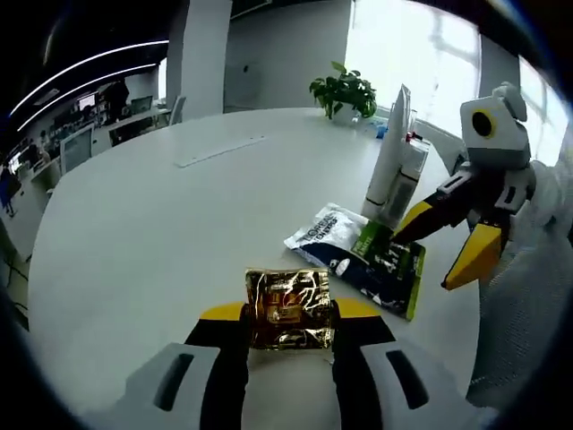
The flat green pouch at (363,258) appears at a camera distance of 20 cm.
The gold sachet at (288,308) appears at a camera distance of 11 cm.
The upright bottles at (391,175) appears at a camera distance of 21 cm.
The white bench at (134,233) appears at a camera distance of 19 cm.
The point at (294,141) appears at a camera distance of 53 cm.
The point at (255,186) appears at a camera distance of 30 cm.
